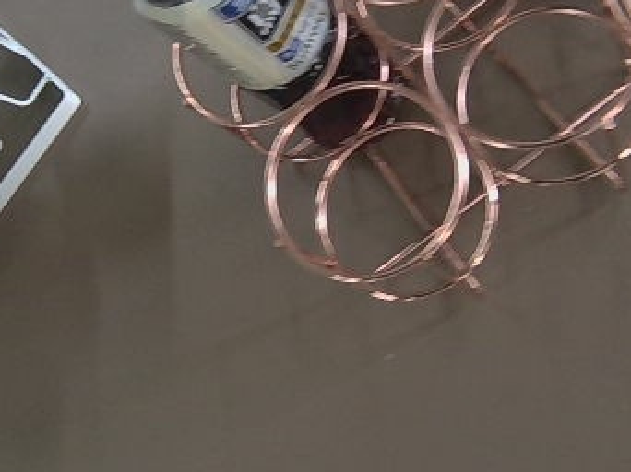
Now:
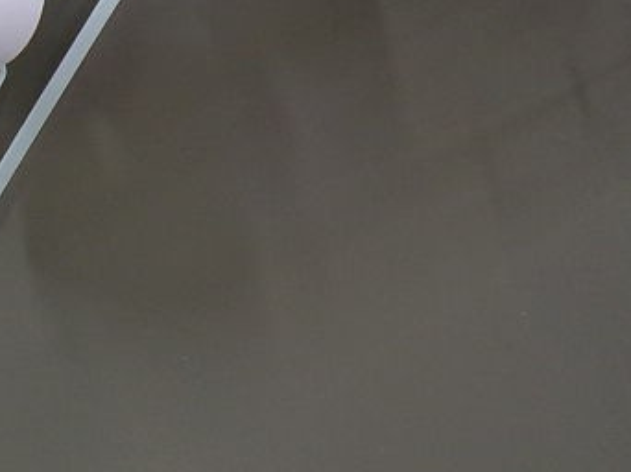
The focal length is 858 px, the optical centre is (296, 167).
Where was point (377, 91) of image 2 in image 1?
[158, 293]
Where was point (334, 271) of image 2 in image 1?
[104, 432]
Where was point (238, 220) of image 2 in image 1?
[51, 379]
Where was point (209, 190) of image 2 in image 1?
[37, 352]
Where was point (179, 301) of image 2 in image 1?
[3, 434]
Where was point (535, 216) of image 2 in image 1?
[244, 415]
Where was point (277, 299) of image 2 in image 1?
[63, 446]
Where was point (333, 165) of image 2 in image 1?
[119, 347]
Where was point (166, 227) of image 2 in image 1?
[6, 375]
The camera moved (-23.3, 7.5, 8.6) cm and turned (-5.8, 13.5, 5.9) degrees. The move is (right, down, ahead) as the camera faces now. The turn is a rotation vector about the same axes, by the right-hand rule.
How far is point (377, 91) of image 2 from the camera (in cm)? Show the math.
In image 1: (158, 293)
Lens distortion: small
Without the rotation = (158, 293) rotated by (5.8, -13.5, -5.9) degrees = (-48, 236)
Shift in x = -48 - 377 = -425 px
Pixels from centre = -48 - 296 = -344 px
Depth = (focal length * move right - pixels from centre * move ahead) / shift = (858 * (-23.3) - (-344) * 8.6) / (-425) = (-19991.4 - (-2958.4)) / (-425) = -17033 / (-425) = 40.1 cm
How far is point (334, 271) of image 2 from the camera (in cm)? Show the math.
In image 1: (104, 432)
Lens distortion: small
Without the rotation = (104, 432) rotated by (5.8, -13.5, -5.9) degrees = (-89, 386)
Shift in x = -89 - 334 = -423 px
Pixels from centre = -89 - 296 = -385 px
Depth = (focal length * move right - pixels from centre * move ahead) / shift = (858 * (-23.3) - (-385) * 8.6) / (-423) = (-19991.4 - (-3311)) / (-423) = -16680.4 / (-423) = 39.4 cm
